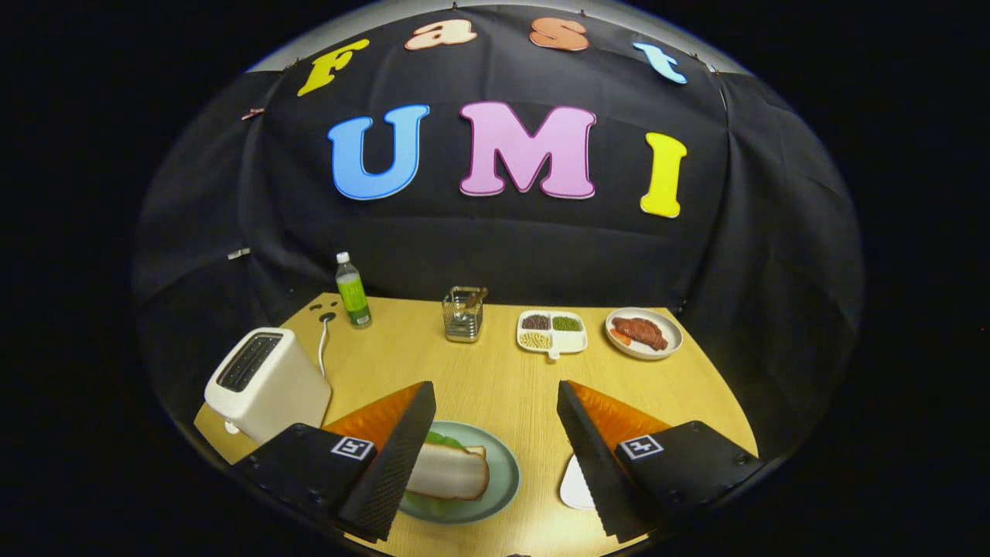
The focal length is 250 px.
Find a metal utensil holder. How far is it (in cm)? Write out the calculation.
Position in the image: (463, 315)
Edge pixels: (443, 312), (482, 316)
Size in the image = sqrt((482 - 443)^2 + (316 - 312)^2) = 39 px
Real size ≈ 8.5 cm
Depth = focal length * real size / size in the image = 250 * 8.5 / 39 = 54.5 cm
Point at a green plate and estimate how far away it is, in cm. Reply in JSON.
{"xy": [503, 472], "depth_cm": 25.3}
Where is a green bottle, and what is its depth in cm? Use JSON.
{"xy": [353, 292], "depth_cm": 53.1}
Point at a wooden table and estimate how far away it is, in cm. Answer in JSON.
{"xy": [495, 379], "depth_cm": 44.5}
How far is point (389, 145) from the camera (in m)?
0.523
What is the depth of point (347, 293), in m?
0.525
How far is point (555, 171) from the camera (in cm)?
56.7
